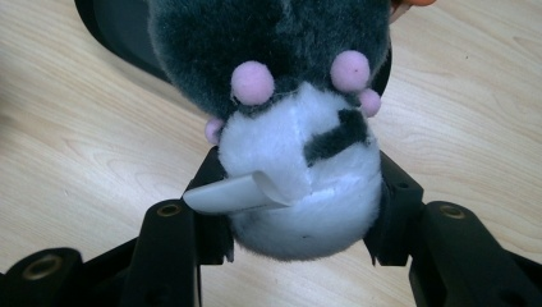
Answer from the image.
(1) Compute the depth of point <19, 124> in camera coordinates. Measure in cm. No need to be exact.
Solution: 27 centimeters.
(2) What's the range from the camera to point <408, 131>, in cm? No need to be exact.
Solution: 27 centimeters.
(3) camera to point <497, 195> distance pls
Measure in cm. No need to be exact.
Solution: 27 centimeters.
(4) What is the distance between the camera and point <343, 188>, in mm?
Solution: 73 millimeters.
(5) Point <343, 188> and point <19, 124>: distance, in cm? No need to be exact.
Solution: 33 centimeters.
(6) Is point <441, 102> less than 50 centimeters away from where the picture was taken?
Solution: Yes.
